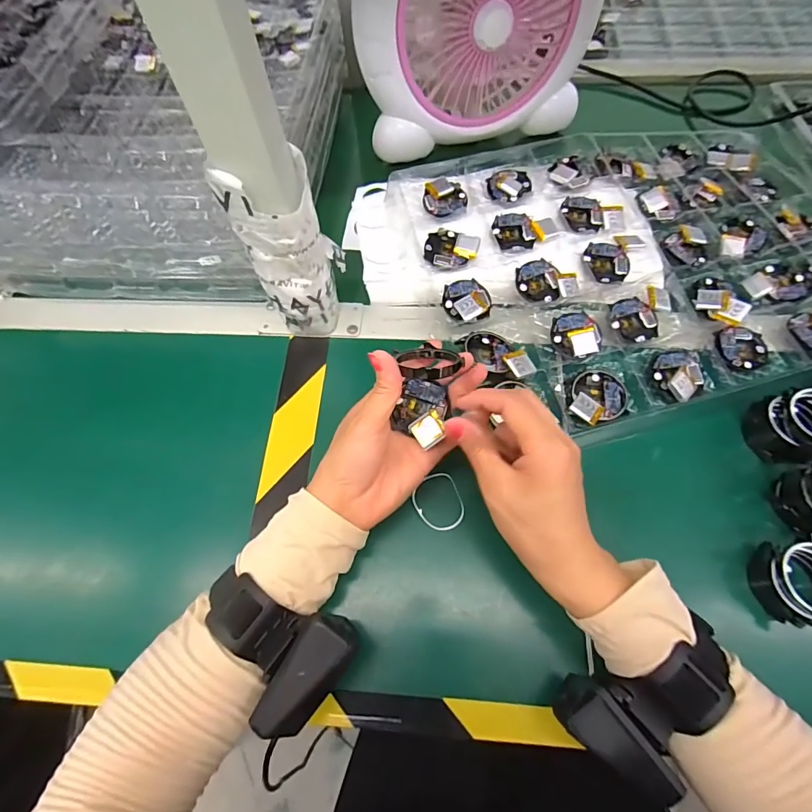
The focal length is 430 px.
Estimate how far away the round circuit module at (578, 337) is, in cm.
37.8
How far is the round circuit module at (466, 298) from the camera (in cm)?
38.7
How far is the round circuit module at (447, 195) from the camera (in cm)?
42.2
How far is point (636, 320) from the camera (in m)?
0.377
